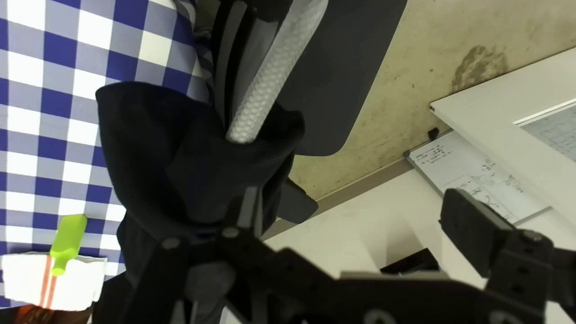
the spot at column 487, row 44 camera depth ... 144 cm
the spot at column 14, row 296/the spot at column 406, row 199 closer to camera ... the spot at column 14, row 296
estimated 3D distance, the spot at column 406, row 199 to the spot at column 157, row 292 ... 157 cm
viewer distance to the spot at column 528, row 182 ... 116 cm
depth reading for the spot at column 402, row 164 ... 169 cm
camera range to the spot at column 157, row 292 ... 9 cm
